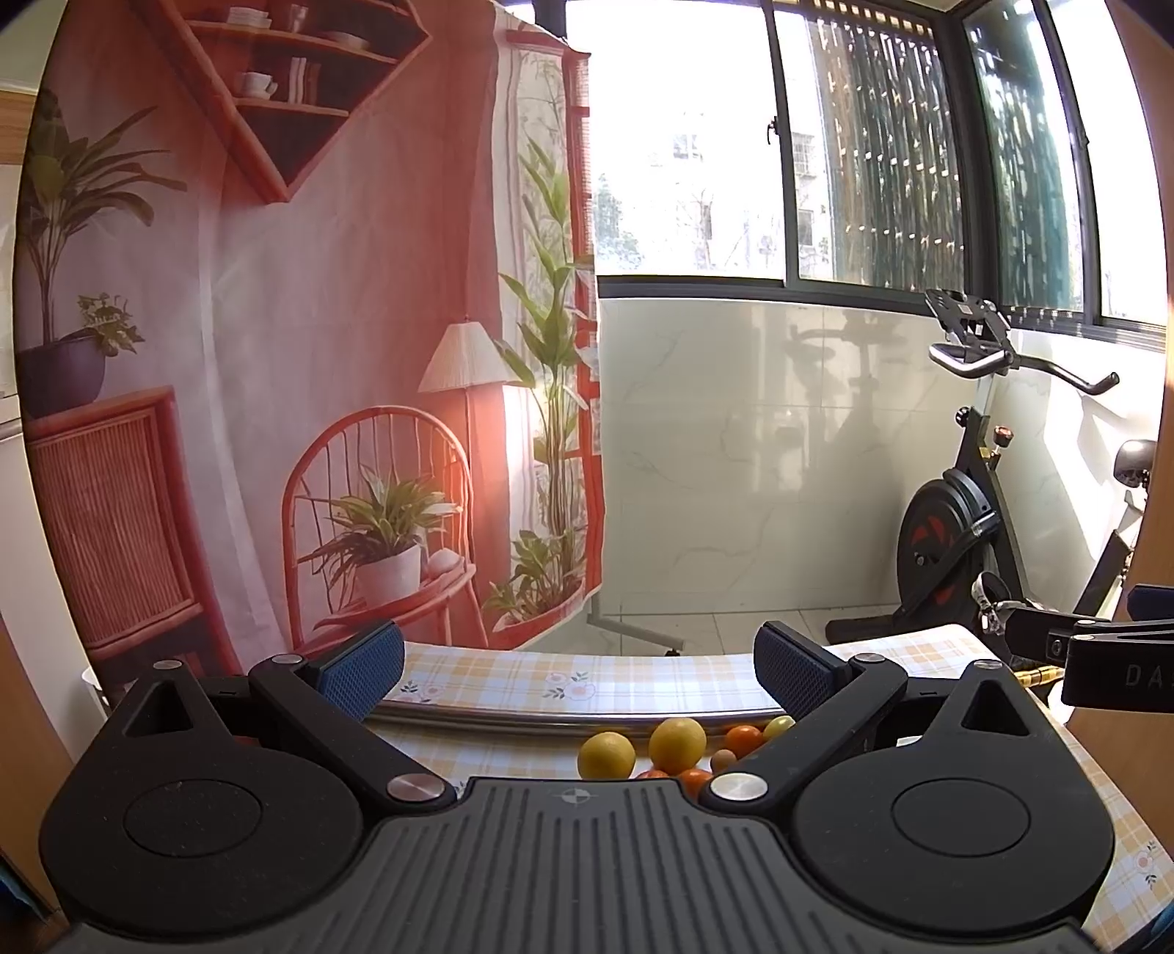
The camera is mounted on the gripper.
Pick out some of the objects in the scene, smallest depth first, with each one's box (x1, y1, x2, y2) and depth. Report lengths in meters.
- yellow round fruit: [577, 732, 636, 780]; 0.472 m
- yellow round fruit: [648, 718, 707, 776]; 0.486 m
- orange fruit: [724, 725, 764, 760]; 0.504 m
- printed fabric curtain: [494, 12, 603, 630]; 1.103 m
- black exercise bike: [825, 290, 1154, 661]; 1.163 m

